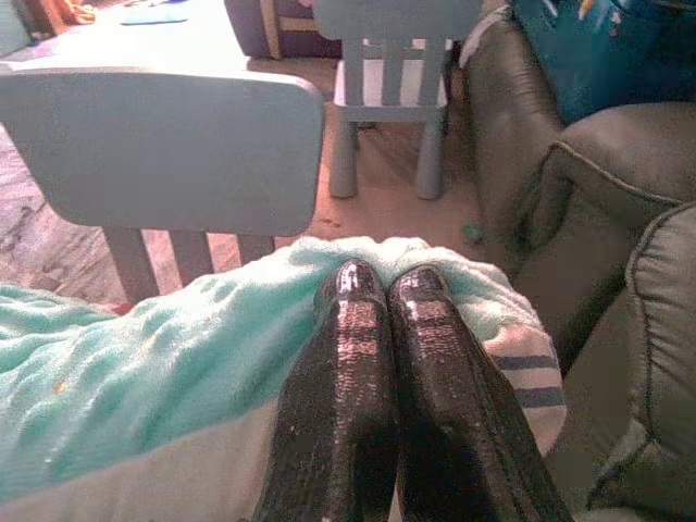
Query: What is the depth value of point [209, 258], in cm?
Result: It's roughly 61.1 cm from the lens.
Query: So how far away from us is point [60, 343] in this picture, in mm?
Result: Approximately 146 mm.
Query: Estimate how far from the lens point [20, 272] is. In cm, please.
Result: I'd estimate 115.9 cm.
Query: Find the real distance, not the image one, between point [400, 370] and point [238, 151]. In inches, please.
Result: Close to 18.7 in.
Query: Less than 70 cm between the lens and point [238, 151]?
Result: Yes.
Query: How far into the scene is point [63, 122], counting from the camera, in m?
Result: It's about 0.497 m away.
